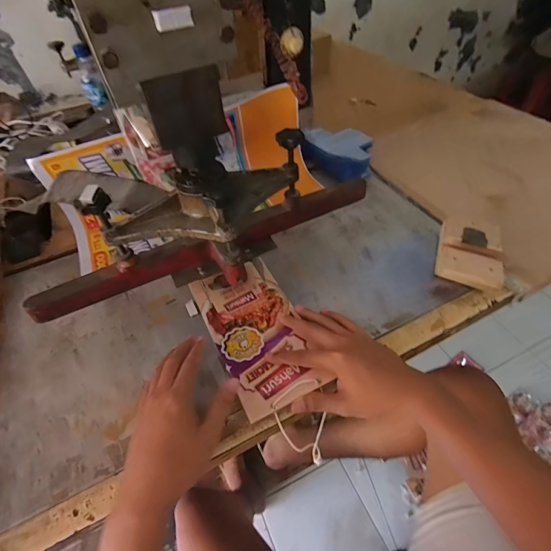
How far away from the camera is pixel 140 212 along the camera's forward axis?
0.399 metres

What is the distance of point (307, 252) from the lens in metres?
0.577

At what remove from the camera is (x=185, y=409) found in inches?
13.45

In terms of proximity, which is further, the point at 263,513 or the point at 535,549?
the point at 263,513

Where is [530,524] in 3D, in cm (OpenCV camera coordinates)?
(25.9, 25.3, 34.4)

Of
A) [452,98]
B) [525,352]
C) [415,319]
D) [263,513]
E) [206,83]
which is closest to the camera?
[206,83]

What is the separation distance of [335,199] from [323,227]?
96 mm

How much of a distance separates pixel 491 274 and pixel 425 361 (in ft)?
3.588

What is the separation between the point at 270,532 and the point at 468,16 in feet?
9.481

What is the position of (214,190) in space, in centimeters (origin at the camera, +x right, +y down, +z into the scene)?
(-7.0, -9.9, 39.2)

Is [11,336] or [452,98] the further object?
[452,98]

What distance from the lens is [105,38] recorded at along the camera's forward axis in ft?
0.836

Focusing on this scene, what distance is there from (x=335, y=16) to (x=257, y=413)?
203.1 centimetres

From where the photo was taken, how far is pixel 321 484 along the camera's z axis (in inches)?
45.13

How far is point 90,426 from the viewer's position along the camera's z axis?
40.4 cm

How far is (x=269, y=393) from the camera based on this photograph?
16.12 inches

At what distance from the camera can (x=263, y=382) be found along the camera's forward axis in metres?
0.419

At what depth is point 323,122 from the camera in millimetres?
978

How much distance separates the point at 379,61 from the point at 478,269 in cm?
103.6

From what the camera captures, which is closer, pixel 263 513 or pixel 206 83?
pixel 206 83

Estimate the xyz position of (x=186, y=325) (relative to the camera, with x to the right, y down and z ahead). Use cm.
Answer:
(-13.0, 7.3, 49.3)

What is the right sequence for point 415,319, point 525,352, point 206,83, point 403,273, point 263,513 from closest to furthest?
point 206,83, point 415,319, point 403,273, point 263,513, point 525,352

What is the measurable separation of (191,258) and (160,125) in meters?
0.193
